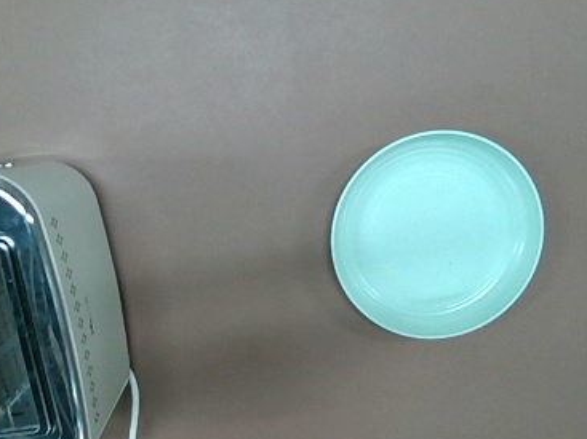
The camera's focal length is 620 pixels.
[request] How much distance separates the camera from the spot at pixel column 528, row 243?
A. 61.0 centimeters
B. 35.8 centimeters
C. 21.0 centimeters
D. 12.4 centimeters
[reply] A.
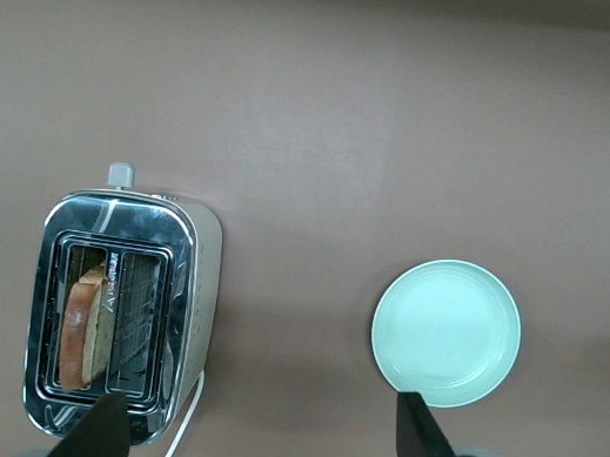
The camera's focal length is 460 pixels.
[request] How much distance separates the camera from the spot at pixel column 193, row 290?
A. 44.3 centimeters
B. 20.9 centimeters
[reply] A.
